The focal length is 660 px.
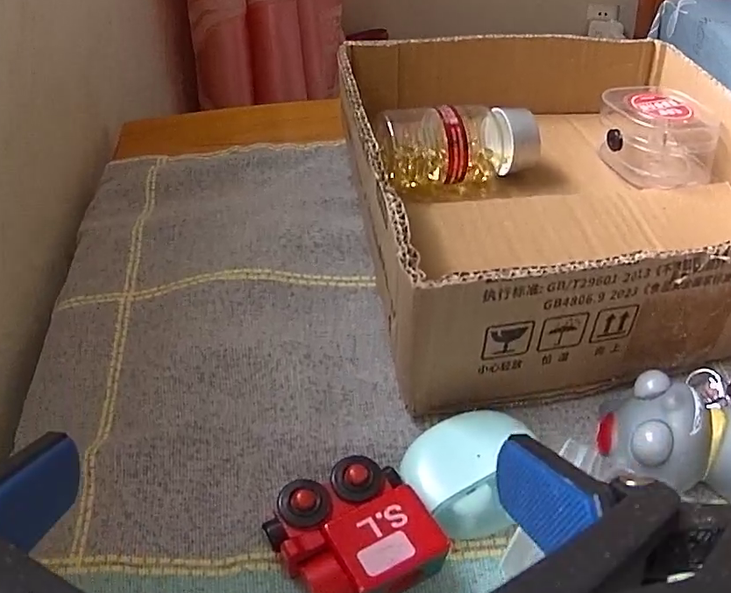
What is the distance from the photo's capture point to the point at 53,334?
315mm

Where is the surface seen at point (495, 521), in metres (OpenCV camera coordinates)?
(0.051, 0.085, 0.235)

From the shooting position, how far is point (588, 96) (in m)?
0.463

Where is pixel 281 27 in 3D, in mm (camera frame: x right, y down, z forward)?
(-93, -316, 717)

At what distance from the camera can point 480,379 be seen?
0.874 feet

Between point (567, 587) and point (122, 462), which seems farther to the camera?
point (122, 462)

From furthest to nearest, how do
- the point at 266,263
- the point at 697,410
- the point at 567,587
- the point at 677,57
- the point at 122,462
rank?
the point at 677,57
the point at 266,263
the point at 122,462
the point at 697,410
the point at 567,587

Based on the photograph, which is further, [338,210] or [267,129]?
[267,129]

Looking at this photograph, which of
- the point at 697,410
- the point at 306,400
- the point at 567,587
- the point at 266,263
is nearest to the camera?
the point at 567,587

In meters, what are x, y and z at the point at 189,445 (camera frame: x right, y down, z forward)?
(-0.074, 0.064, 0.266)

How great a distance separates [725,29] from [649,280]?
1.062m

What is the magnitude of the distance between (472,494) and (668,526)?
15.2cm

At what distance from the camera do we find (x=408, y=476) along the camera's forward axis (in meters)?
0.243

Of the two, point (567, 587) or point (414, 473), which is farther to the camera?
point (414, 473)

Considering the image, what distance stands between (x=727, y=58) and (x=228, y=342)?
1.087m

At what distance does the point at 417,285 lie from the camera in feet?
0.745

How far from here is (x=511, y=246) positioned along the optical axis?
1.111 feet

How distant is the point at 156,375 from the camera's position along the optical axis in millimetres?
293

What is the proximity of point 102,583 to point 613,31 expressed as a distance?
1.546 m

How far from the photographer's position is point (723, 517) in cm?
8.7

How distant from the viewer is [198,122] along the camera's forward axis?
1.586 ft

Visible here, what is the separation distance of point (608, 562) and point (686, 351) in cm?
24.1

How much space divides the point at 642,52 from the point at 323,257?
30.2cm
